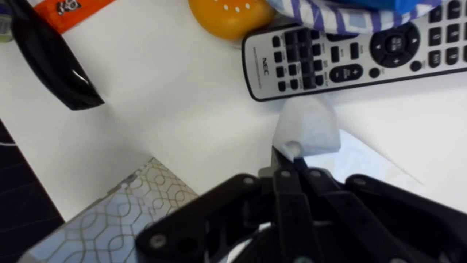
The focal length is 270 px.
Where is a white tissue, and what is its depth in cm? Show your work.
Pixel: (308, 126)
Endpoints: (274, 133), (337, 120)
Span in the image = √((337 − 274)² + (133 − 120)²) = 64 px
Actual span ≈ 3.8 cm
Depth = focal length × actual span ÷ span in the image = 270 × 3.8 ÷ 64 = 16.0 cm
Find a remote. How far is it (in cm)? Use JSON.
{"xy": [354, 54], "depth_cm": 18.6}
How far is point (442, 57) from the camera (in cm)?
18.0
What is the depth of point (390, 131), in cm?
22.0
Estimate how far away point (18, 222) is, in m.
1.308
